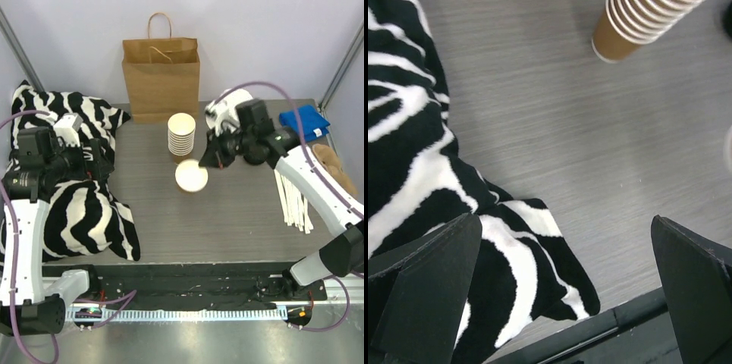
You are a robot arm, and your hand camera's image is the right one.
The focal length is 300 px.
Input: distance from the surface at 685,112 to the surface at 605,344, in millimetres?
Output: 398 millimetres
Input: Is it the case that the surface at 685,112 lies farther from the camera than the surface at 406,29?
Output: Yes
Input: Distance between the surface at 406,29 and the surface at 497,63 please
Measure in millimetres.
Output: 150 millimetres
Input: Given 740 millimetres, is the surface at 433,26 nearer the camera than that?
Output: Yes
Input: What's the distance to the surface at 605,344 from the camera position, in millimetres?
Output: 436 millimetres
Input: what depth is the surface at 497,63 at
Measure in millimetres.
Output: 432 millimetres
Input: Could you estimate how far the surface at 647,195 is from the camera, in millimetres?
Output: 469 millimetres
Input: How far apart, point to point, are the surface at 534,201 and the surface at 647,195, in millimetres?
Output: 191 millimetres
